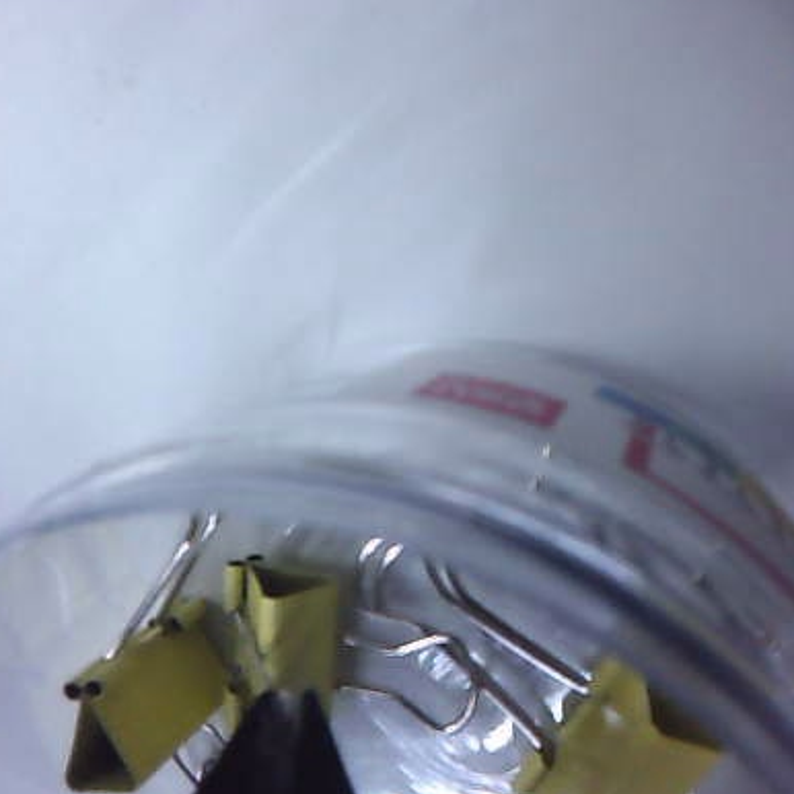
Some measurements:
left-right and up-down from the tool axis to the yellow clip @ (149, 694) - left: 2.2 centimeters; down: 2.4 centimeters
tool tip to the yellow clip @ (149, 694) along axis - 1.9 centimeters
